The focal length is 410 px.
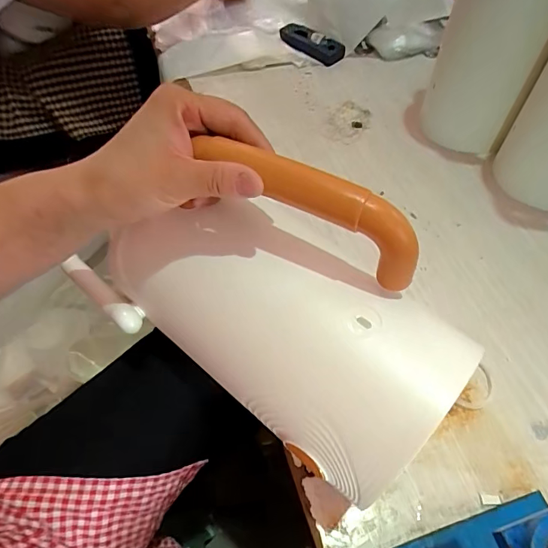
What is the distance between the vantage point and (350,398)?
25.7cm

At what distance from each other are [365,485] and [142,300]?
0.742 feet

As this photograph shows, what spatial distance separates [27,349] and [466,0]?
872mm

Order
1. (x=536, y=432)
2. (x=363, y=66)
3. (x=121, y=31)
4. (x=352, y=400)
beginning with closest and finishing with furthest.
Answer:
(x=352, y=400) < (x=536, y=432) < (x=363, y=66) < (x=121, y=31)

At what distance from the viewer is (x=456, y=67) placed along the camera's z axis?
0.581 m

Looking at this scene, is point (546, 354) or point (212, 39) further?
point (212, 39)

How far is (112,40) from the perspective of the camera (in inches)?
35.38

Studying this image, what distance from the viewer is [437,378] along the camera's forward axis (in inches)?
9.76

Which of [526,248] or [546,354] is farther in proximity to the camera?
[526,248]

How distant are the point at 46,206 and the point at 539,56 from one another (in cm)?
59.2

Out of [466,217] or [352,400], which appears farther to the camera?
[466,217]

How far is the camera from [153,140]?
274 mm

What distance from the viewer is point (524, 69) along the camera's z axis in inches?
21.22

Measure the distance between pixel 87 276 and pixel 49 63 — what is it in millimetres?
683

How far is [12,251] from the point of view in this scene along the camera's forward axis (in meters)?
0.300

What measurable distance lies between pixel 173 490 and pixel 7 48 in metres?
0.979

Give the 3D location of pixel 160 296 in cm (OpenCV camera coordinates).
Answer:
(-8.8, 1.8, 32.8)

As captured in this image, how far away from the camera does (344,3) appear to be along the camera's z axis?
0.780 meters

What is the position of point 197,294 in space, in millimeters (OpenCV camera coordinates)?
(-55, 15, 309)

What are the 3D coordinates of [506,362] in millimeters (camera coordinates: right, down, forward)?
(270, 102, 457)

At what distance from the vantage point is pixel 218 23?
2.926 ft

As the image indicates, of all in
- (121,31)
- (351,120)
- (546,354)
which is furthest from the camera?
(121,31)

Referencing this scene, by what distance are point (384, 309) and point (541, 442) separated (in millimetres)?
289
